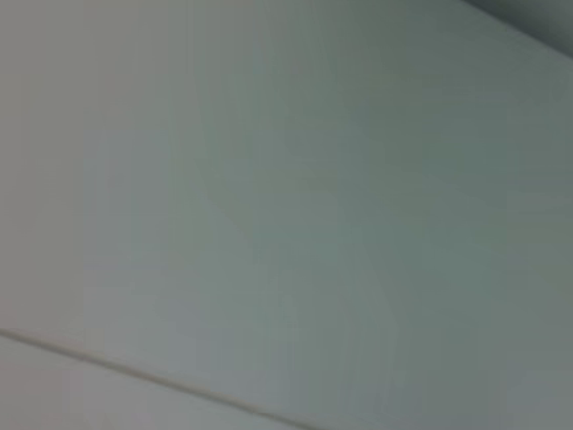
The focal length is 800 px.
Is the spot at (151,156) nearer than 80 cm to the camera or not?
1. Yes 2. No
1
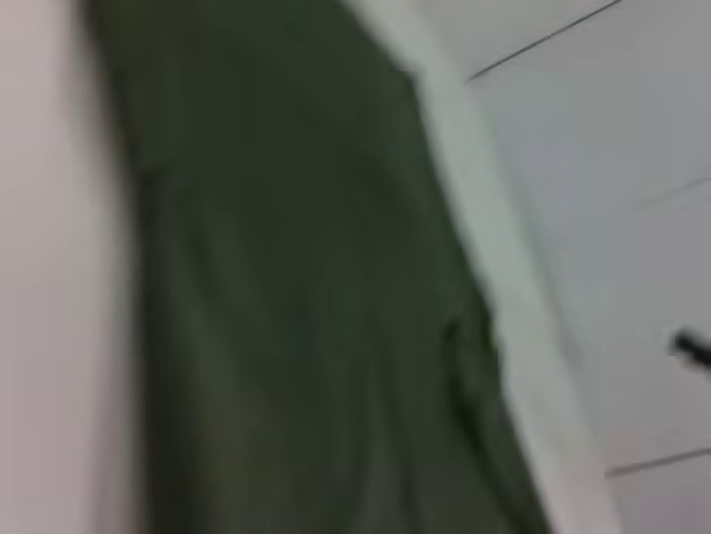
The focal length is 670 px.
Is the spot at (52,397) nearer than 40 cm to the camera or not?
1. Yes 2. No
1
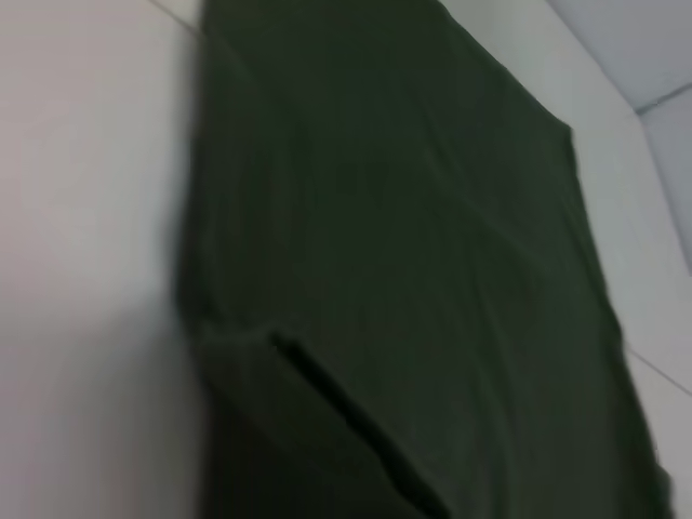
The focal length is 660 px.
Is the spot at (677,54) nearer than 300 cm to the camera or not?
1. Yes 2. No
1
